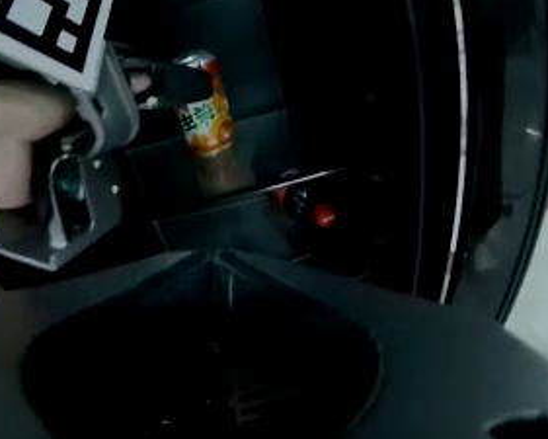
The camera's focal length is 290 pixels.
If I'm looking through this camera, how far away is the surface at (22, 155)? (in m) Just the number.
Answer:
0.107
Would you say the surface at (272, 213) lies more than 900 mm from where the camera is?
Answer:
no
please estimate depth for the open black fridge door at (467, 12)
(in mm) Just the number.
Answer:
105
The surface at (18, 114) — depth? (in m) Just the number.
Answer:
0.096
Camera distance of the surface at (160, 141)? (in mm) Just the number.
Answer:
415
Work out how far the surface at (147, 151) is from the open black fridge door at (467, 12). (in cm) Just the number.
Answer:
42.8
